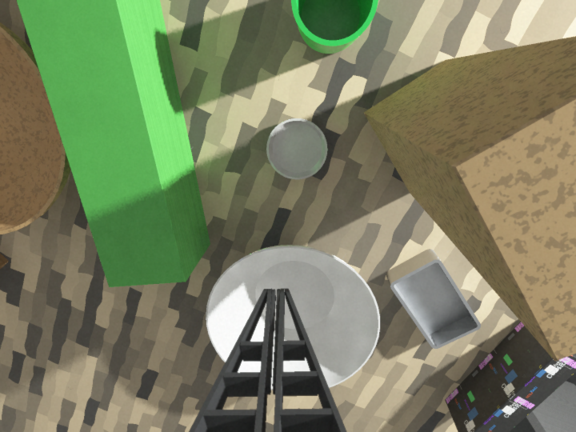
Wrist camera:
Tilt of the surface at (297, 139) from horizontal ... 0 degrees
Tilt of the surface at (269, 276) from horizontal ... 0 degrees
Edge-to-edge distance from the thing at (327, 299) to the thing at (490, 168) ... 0.07 m
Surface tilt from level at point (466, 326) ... 90 degrees
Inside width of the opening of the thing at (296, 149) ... 0.05 m
